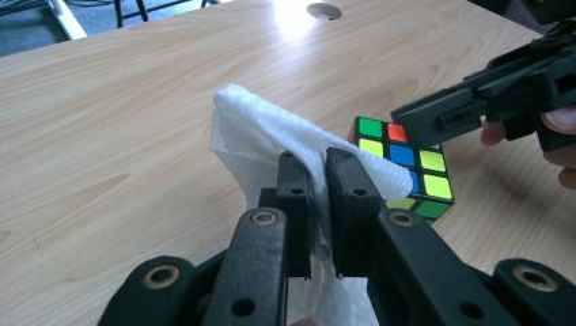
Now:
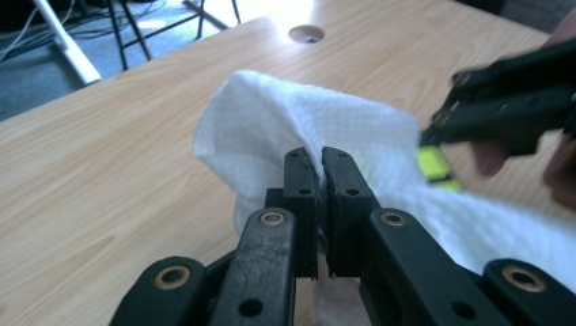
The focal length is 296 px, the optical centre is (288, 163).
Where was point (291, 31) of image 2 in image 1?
[309, 7]
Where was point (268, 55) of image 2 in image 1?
[286, 25]
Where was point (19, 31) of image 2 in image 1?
out of view
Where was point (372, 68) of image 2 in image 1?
[388, 49]
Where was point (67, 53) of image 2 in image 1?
[60, 18]
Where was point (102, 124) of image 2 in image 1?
[115, 69]
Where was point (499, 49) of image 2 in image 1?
[507, 46]
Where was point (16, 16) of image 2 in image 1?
out of view
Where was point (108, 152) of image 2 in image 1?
[121, 96]
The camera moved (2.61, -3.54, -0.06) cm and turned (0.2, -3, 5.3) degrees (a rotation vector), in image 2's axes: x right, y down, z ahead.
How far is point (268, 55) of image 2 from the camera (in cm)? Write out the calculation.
In image 1: (286, 25)
Lens distortion: small
With the camera's turn undone = (286, 25) rotated by (-0.2, 3, -5.3) degrees = (289, 26)
Parallax in y = 26 − 55 = -29 px
Pixels from centre = 26 − 163 = -137 px
Depth = (focal length × move down − pixels from centre × move ahead) / parallax = (296 × (-3.54) − (-137) × (-0.06)) / (-29) = (-1047.84 − 8.22) / (-29) = -1056.06 / (-29) = 36.4 cm
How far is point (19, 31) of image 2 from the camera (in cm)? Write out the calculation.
In image 1: out of view, so can't triangulate
Depth ≈ 155.9 cm
